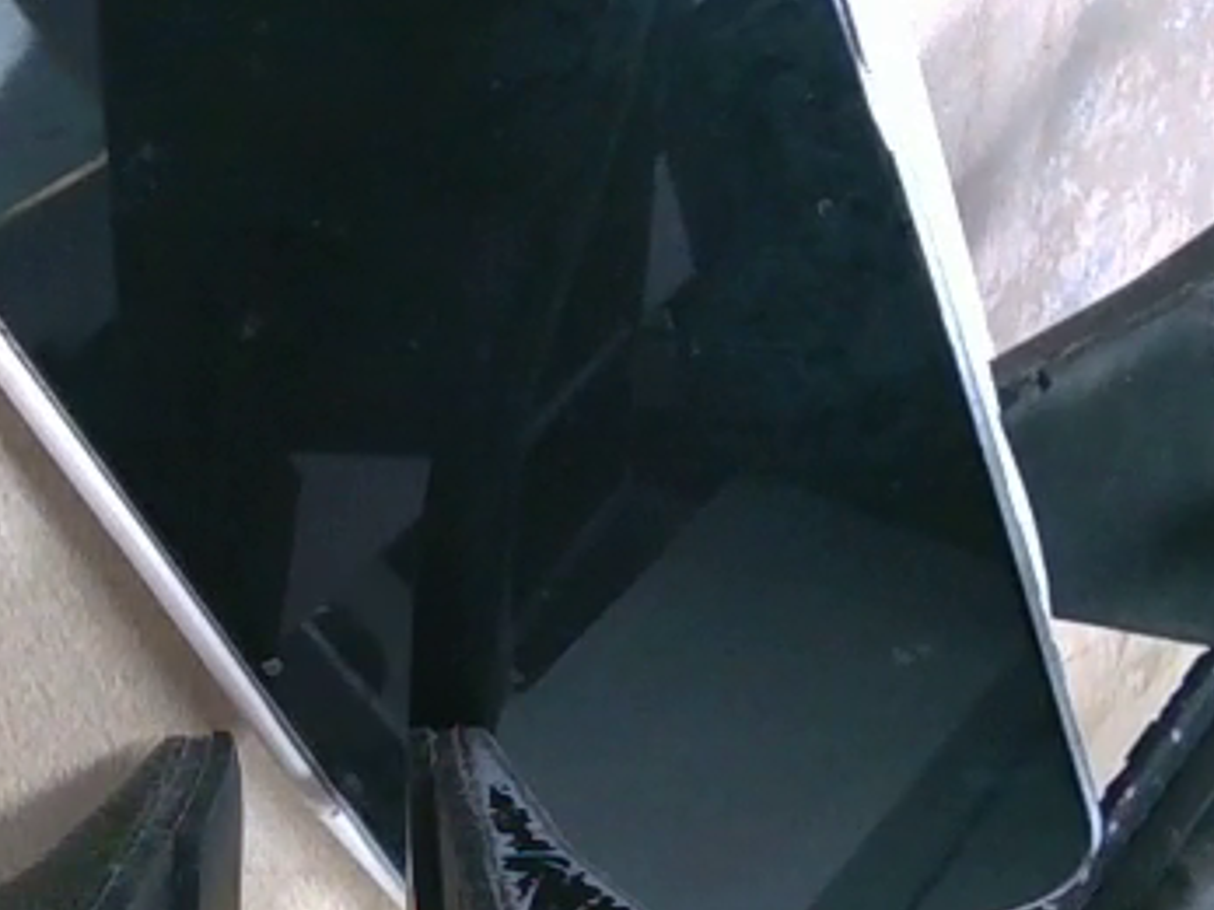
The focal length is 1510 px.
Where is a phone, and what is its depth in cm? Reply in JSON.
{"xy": [288, 1], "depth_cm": 11.2}
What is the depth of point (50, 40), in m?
0.109
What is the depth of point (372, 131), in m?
0.118
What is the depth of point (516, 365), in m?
0.132
